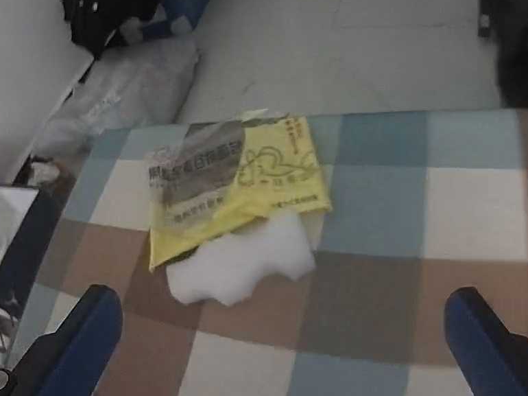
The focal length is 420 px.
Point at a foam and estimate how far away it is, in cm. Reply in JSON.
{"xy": [241, 260], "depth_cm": 24.0}
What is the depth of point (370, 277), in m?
0.23
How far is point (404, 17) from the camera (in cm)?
105.2
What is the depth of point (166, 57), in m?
1.05
